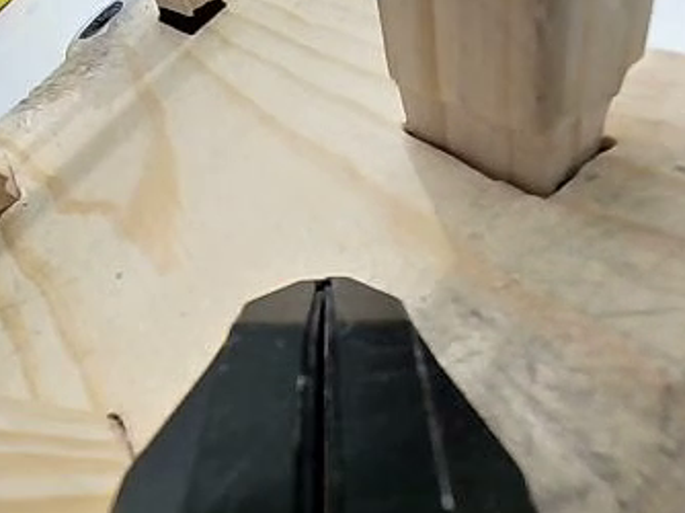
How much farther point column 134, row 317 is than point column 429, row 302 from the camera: 0.031m.
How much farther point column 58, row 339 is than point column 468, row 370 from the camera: 0.046m.
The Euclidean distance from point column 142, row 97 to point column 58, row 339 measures 0.094m.
